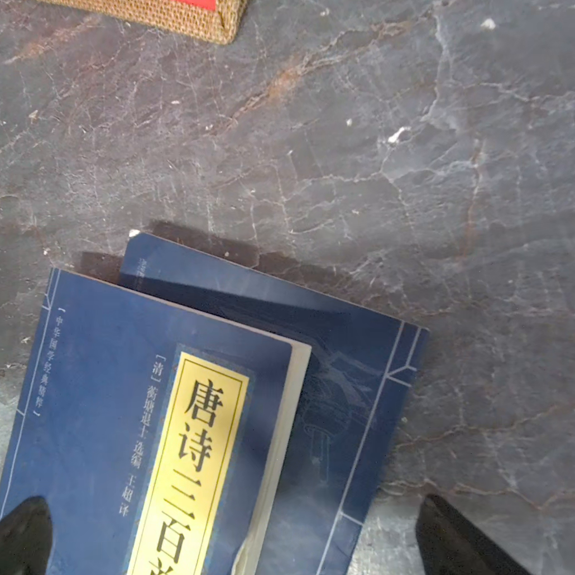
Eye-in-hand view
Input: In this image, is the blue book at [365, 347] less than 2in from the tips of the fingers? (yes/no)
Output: no
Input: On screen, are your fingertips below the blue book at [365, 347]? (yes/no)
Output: yes
